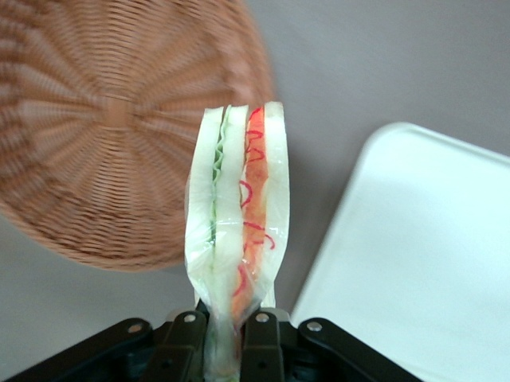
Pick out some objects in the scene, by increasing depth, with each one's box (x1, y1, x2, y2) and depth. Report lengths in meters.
1. brown wicker basket: [0, 0, 273, 271]; 0.292 m
2. white plastic tray: [292, 123, 510, 382]; 0.319 m

